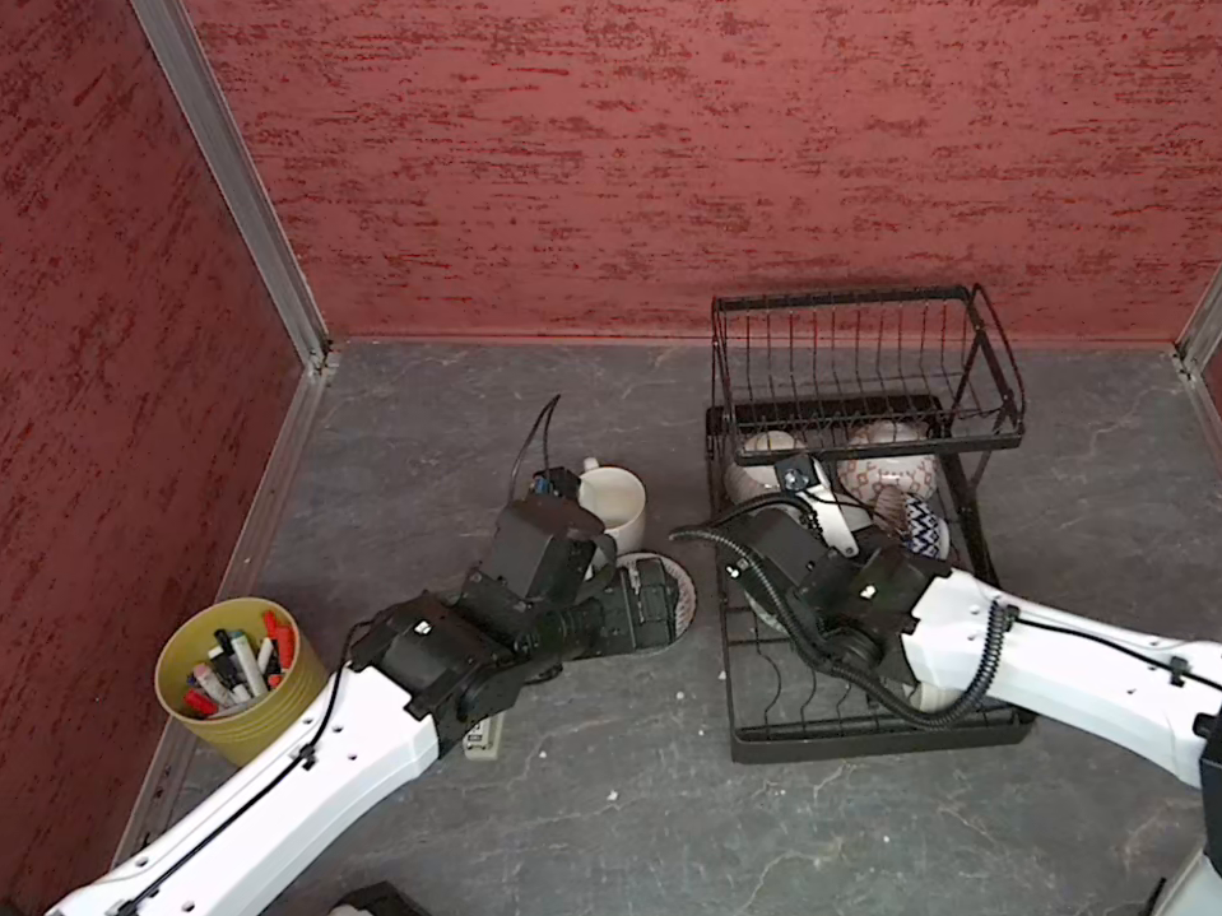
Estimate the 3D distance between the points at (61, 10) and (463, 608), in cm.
65.6
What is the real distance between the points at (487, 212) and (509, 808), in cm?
66.9
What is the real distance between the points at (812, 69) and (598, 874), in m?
0.810
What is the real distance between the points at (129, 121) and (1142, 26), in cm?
100.3
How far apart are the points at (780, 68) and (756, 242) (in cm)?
23.1
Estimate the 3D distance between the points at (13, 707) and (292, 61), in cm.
66.3
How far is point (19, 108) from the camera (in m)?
0.747
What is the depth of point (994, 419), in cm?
90.0
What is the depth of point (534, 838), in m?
0.837
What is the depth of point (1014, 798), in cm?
86.2
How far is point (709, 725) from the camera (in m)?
0.904
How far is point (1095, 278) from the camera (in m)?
1.188
